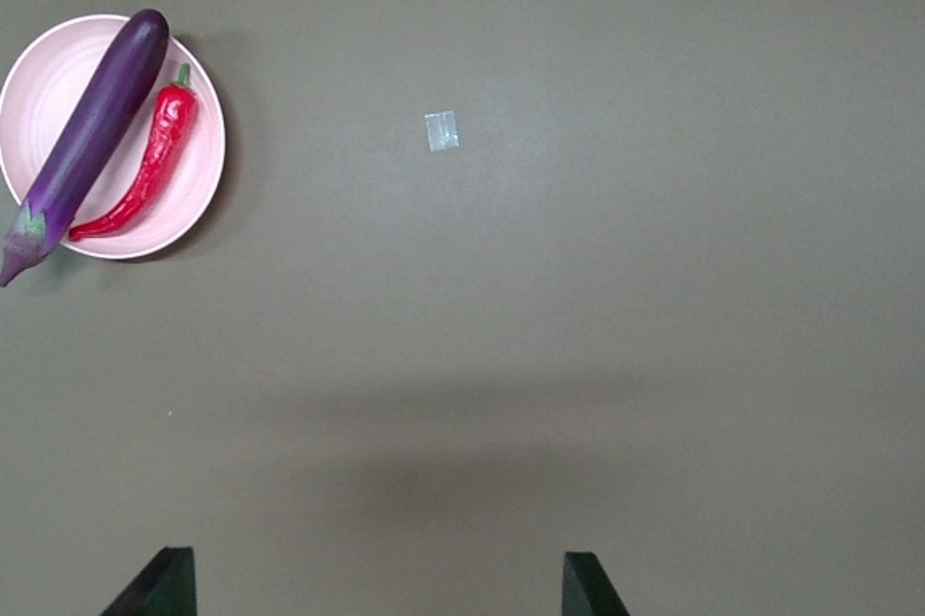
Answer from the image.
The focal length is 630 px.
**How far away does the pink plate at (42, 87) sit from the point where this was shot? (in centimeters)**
52.8 cm.

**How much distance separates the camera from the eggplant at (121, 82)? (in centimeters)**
47.8 cm.

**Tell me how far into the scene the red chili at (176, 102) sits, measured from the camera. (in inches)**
20.0 in.

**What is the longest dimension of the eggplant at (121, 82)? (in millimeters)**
244 mm.

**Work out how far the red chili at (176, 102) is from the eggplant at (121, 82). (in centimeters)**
4.3 cm.

